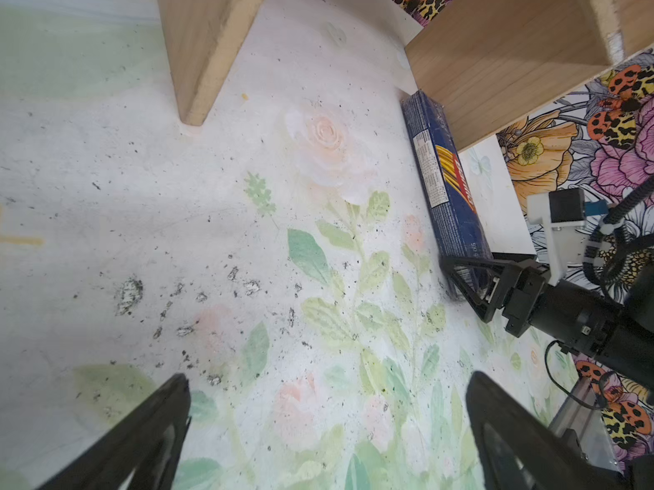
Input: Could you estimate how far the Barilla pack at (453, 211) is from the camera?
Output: 35.6 cm
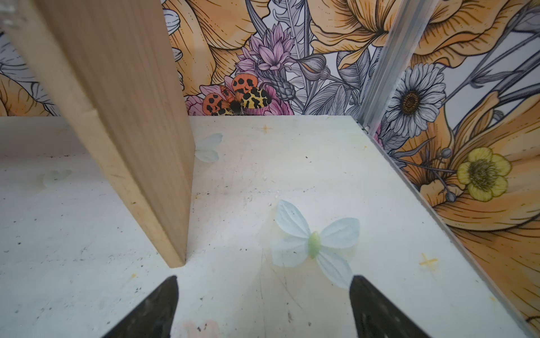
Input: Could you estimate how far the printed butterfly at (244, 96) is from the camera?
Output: 41.6 cm
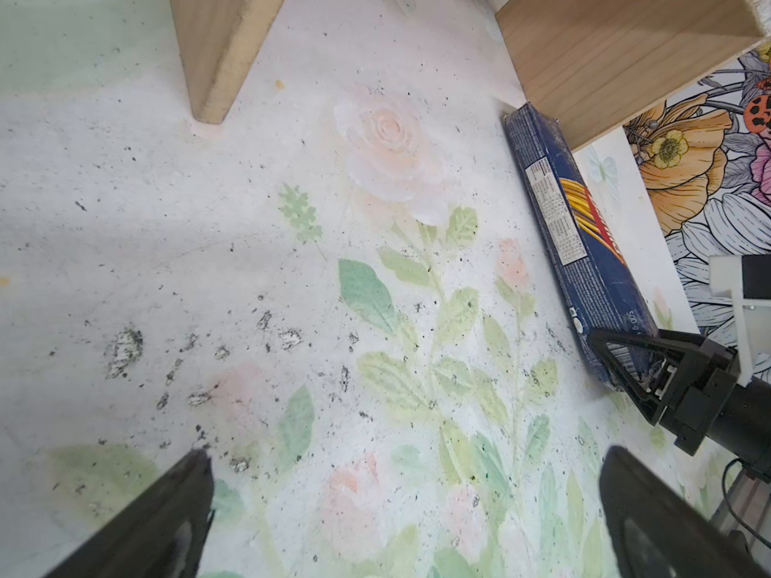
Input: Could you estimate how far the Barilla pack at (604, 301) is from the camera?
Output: 35.1 cm
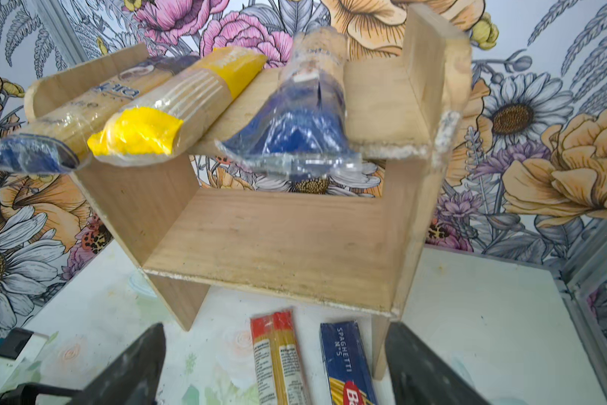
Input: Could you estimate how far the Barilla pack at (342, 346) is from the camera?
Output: 44.6 cm
